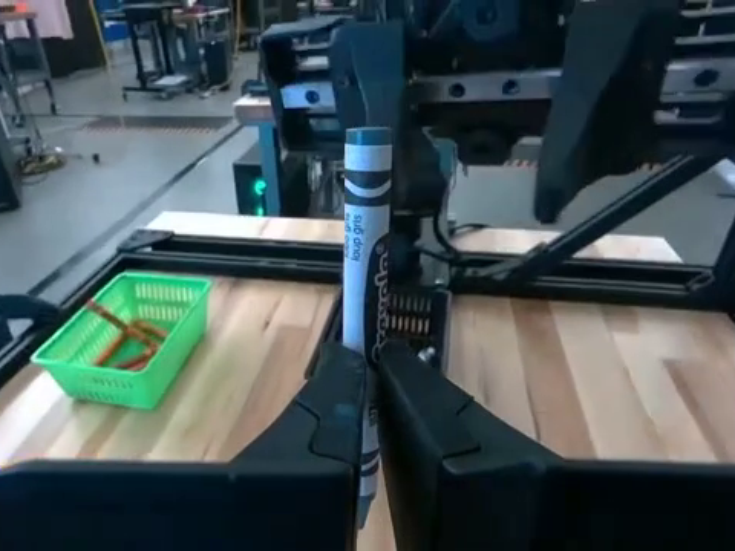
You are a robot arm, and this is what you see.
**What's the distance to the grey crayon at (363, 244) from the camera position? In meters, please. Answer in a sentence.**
Along the camera's viewing axis, the grey crayon at (363, 244) is 0.092 m out.

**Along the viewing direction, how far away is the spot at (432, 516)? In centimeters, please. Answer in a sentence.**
The depth of the spot at (432, 516) is 6.5 cm.

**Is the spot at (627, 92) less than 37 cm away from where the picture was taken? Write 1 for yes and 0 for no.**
1

